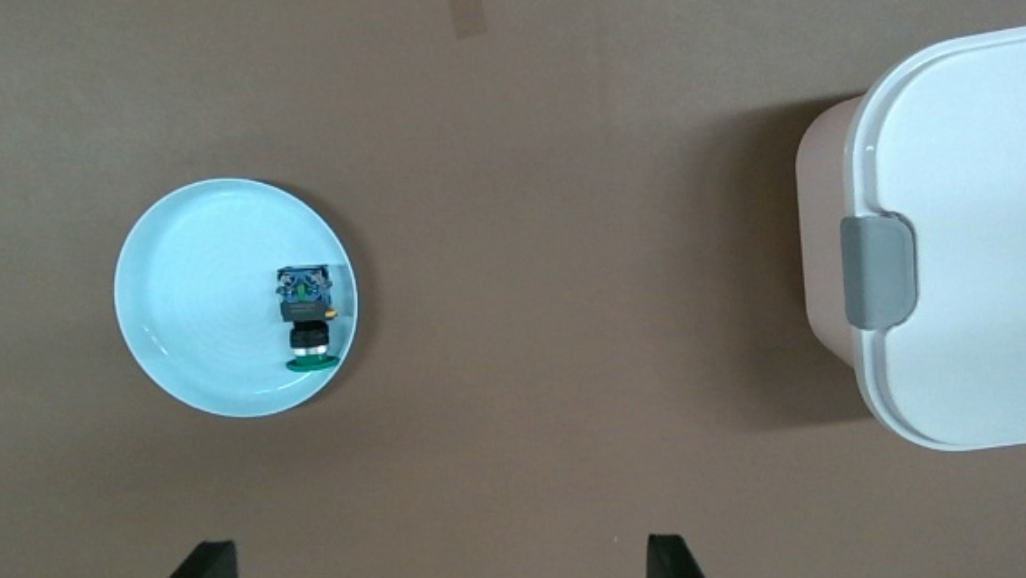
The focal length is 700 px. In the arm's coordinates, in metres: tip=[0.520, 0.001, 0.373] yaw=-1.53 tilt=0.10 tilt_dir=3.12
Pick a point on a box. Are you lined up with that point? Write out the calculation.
Box: pixel (958, 235)
Spot straight below the gripper: (479, 274)
Error right in the picture ≈ 0.270 m
Error up in the picture ≈ 0.042 m
Picture right, in the arm's axes = (cos(yaw), sin(yaw)) = (cos(-1.53), sin(-1.53)) = (0.041, -0.999)
Picture up, in the arm's axes = (-sin(yaw), cos(yaw)) = (0.999, 0.041)
Move = error right · picture right + error up · picture up = 0.270 · (0.041, -0.999) + 0.042 · (0.999, 0.041) = (0.053, -0.268) m
Goal = tip + move = (0.520, 0.001) + (0.053, -0.268) = (0.573, -0.267) m
Length of the move = √(0.053² + (-0.268)²) = 0.273 m
Lined up (within 0.02 m)? 0.273 ≥ 0.02, so no
